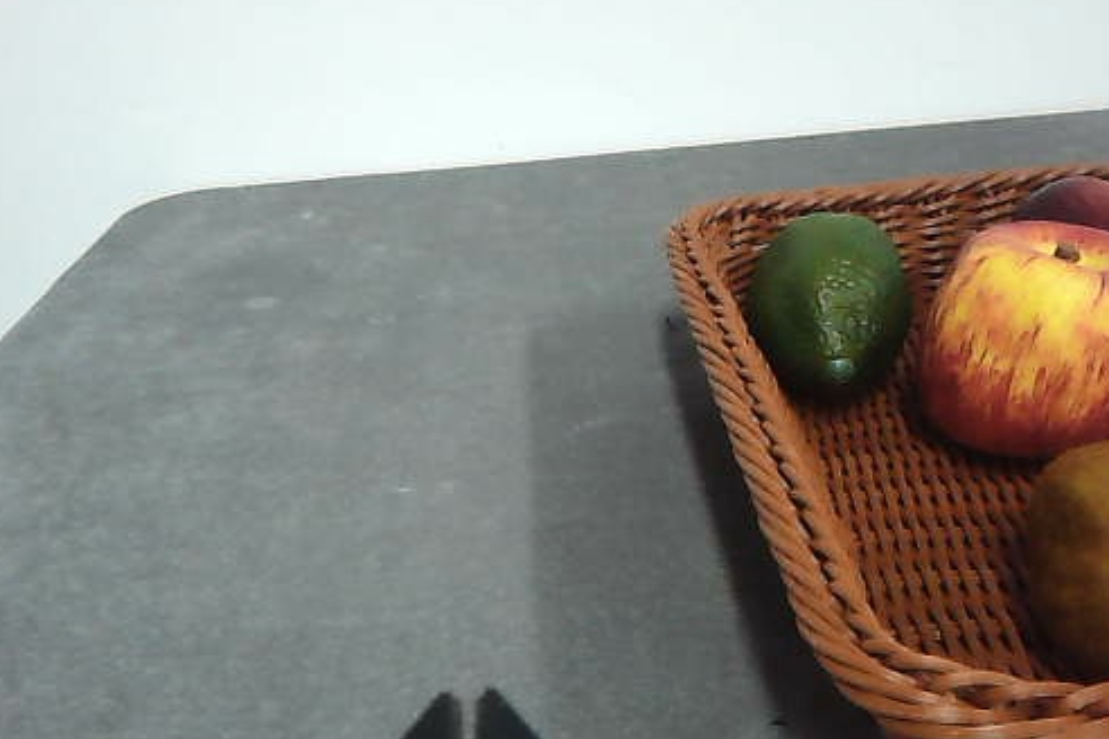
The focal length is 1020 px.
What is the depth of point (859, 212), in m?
0.409
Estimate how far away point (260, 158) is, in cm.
70.4
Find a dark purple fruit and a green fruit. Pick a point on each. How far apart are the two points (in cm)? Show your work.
Dark purple fruit: pixel (1096, 206), depth ~ 35.1 cm
Green fruit: pixel (835, 303), depth ~ 34.8 cm
Offset across the image ~ 9.6 cm
Depth offset = 35.1 - 34.8 = 0.3 cm
Straight-line distance = sqrt(offset across the image**2 + depth offset**2) = sqrt(9.6**2 + 0.3**2) = 9.6 cm
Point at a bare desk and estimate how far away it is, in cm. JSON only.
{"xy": [231, 521], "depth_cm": 36.7}
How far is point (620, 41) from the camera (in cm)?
66.0
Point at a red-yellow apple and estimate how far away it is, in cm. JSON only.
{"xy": [1044, 339], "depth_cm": 29.7}
